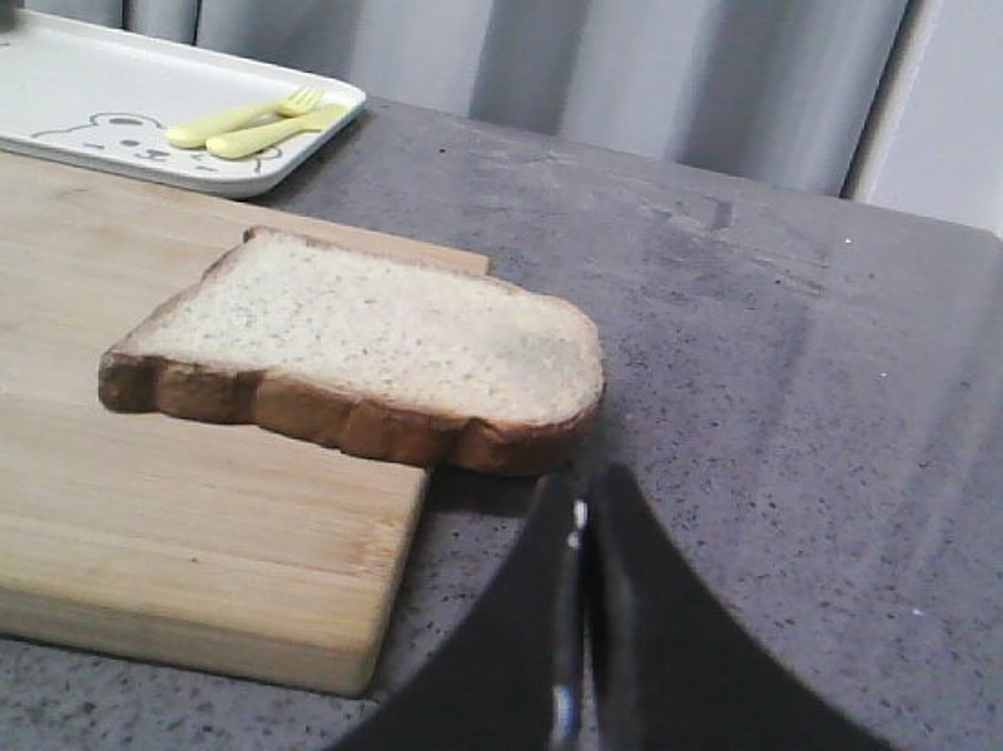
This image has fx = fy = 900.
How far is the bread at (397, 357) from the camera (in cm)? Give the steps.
True size ≈ 13.6 cm
Endpoints: (154, 313), (601, 395)
Size in pixels = sqrt((601 - 154)^2 + (395 - 313)^2) = 454 px
Distance = focal length * true size / size in pixels = 900 * 13.6 / 454 = 27.0 cm
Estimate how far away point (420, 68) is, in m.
0.73
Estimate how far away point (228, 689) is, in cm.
19.4
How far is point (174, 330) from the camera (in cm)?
25.9
